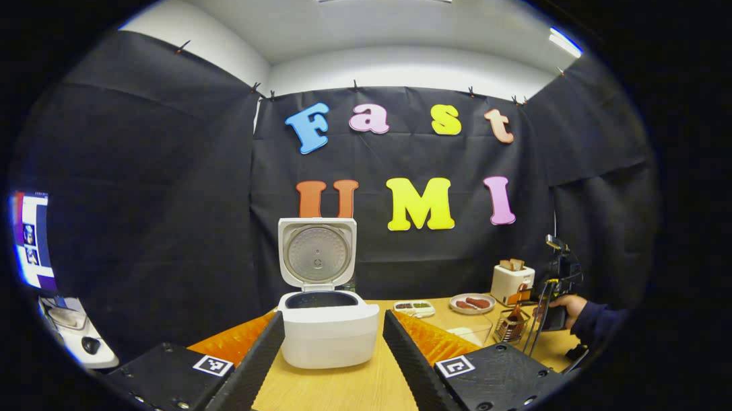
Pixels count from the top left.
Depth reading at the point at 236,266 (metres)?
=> 0.926 m
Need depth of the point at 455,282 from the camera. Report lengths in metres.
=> 0.962 m
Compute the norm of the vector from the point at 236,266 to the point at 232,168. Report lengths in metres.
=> 0.596 m
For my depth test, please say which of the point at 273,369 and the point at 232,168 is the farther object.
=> the point at 232,168
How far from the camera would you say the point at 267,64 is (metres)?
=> 1.789 m
